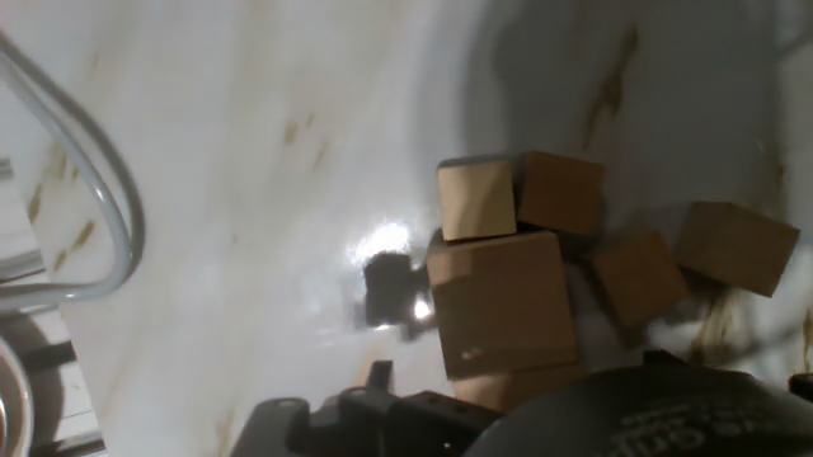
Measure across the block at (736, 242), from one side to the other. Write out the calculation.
True size ≈ 2.9 cm
Opposite edges: (721, 281), (749, 211)
Apparent size = √((749 − 721)² + (281 − 211)²) = 75 px
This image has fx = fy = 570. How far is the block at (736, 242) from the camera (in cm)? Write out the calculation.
Depth = focal length × true size / apparent size = 570 × 2.9 / 75 = 22.0 cm
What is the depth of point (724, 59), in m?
0.253
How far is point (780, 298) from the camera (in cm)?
25.7
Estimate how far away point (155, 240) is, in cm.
26.7
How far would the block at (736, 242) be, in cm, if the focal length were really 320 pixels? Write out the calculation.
Depth = focal length × true size / apparent size = 320 × 2.9 / 75 = 12.4 cm
